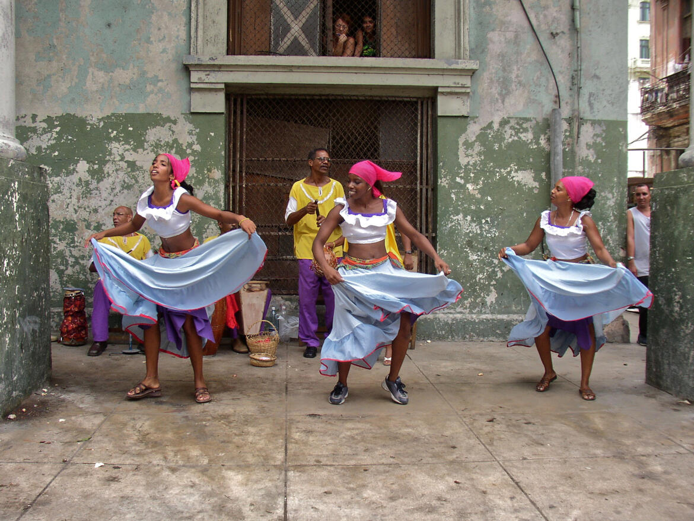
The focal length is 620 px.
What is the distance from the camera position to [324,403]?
4.70 m

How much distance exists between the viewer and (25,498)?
3.02 meters

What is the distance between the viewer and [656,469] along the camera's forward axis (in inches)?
138

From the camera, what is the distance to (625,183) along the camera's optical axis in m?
7.29

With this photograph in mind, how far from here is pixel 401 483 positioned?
3.26 m

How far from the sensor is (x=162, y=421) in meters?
4.20

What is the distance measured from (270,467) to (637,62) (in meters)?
46.1

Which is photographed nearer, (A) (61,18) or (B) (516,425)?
(B) (516,425)

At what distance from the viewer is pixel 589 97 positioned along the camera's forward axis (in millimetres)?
7242

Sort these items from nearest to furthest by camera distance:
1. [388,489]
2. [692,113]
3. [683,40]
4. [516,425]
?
[388,489]
[516,425]
[692,113]
[683,40]

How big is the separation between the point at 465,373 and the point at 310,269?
1912 mm

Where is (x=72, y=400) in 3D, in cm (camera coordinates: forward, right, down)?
(468, -207, 105)

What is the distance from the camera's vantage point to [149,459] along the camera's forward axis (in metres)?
3.53

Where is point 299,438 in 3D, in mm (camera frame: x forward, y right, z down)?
(3904, -296, 1120)

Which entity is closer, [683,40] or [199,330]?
[199,330]

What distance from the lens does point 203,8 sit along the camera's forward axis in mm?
6973

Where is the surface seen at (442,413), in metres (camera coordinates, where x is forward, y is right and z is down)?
(4.49, 0.69, 1.10)

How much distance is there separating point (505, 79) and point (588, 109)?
3.40 ft

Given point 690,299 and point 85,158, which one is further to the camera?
point 85,158

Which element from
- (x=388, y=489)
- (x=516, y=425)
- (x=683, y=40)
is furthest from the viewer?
(x=683, y=40)

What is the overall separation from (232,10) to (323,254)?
4.18 metres

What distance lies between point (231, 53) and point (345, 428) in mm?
5004

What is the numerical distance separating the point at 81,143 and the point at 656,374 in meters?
6.24
